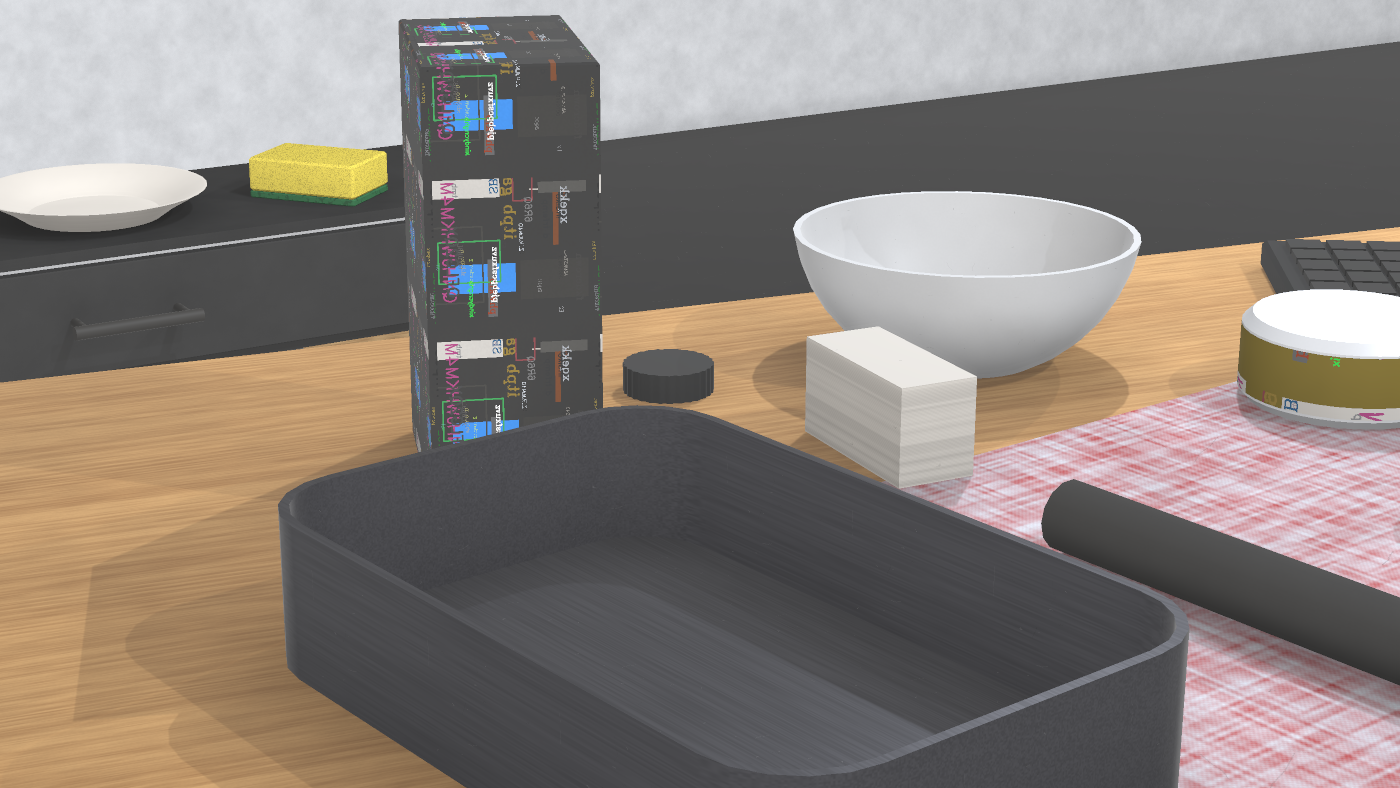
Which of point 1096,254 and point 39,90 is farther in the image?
point 39,90

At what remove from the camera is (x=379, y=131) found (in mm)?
4487

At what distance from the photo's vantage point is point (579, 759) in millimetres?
611

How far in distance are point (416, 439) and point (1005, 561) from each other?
292 millimetres

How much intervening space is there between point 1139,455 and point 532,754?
1.188 feet

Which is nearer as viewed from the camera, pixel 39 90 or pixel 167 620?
pixel 167 620

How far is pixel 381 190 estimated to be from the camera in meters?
2.124

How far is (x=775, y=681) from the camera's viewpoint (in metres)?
0.717

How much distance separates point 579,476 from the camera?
0.811 m

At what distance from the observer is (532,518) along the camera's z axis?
2.632 ft

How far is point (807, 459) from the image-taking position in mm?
766

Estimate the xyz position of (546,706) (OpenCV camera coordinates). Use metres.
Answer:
(-0.039, 0.080, 0.619)

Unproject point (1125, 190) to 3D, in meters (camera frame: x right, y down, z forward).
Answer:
(0.766, -0.366, 4.367)

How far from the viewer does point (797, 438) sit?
934 mm

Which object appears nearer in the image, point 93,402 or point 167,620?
point 167,620

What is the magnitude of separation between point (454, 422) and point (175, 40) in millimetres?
3551

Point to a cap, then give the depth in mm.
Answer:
[668, 376], 969 mm

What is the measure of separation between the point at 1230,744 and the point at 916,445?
221 mm

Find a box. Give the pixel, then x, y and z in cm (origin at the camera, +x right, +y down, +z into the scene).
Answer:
(500, 224), at (-6.7, -5.7, 82.0)
